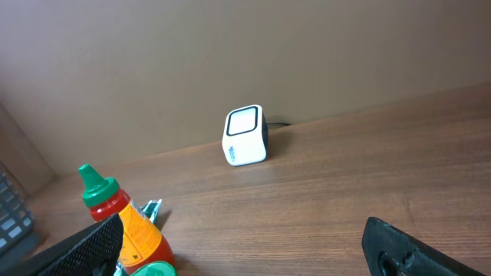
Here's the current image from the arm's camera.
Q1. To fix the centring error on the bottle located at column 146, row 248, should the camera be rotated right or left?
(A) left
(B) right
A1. (A)

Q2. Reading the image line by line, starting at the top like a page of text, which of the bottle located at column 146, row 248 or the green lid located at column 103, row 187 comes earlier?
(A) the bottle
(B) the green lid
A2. (B)

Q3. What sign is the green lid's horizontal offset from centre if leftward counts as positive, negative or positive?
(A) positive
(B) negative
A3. (A)

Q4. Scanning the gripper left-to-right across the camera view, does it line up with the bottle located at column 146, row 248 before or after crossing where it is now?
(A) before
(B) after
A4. (A)

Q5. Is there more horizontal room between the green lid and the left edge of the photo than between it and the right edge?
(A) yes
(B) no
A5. (B)

